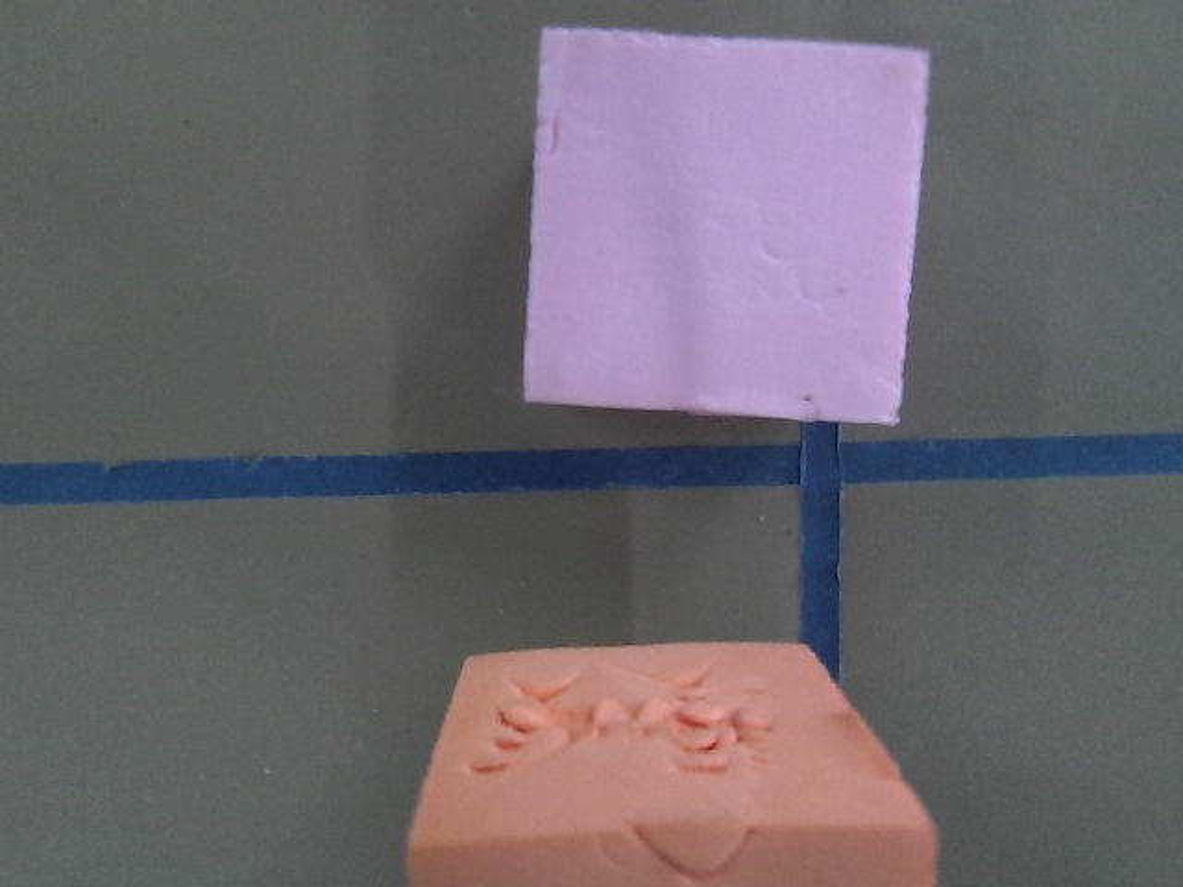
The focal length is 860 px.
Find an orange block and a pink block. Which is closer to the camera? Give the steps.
Orange block: pixel (668, 765), depth ≈ 11.1 cm
Pink block: pixel (729, 183), depth ≈ 13.7 cm
Depths: 11.1 < 13.7
Answer: orange block
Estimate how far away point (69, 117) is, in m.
0.191
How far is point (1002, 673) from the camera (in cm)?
20.6
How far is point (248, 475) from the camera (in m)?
0.200
